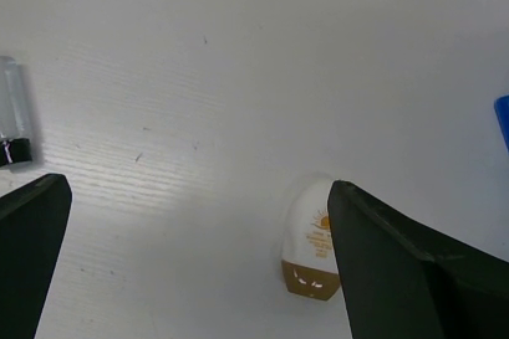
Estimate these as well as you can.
In which lateral direction, left or right, does the black cap at pixel (x=9, y=153) sit relative to the gripper? Reply in plain English.
Answer: Should be left.
Where along the depth axis is the black cap at pixel (x=9, y=153), counting from the camera? In metres, please. Reply in plain English.
Answer: Estimated at 0.390 meters.
